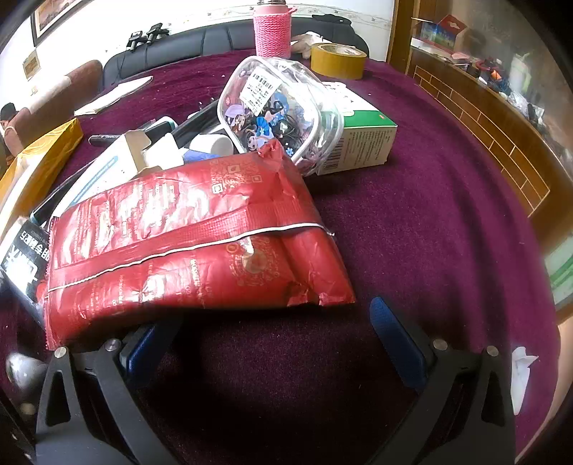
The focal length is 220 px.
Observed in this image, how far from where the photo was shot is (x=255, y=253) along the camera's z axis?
82 millimetres

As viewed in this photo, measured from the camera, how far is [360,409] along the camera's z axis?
8.0 cm

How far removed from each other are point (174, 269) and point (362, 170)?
0.523ft

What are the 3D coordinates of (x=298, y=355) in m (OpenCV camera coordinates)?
(0.011, 0.060, 0.098)

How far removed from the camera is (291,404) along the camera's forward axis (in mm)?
84

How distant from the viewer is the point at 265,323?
0.354 feet

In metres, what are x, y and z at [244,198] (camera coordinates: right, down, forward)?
(-0.014, -0.016, 0.094)

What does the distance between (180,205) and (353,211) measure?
0.110 meters

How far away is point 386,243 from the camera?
132mm

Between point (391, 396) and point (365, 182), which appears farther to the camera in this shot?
point (365, 182)

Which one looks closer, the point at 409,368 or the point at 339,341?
the point at 409,368

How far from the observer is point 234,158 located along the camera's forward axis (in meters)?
0.108

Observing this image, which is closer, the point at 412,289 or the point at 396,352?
the point at 396,352

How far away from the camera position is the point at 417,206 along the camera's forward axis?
0.488 ft

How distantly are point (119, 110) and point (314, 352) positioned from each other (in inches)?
18.60

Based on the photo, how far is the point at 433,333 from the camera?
9.7 centimetres

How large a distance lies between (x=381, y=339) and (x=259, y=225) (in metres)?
0.079

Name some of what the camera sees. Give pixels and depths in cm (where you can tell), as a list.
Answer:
- tape roll (338, 59): 28.2 cm
- pink bottle (271, 32)
- red foil packet (186, 243): 8.4 cm
- white tissue (519, 372)
- green-and-white box (362, 140): 14.6 cm
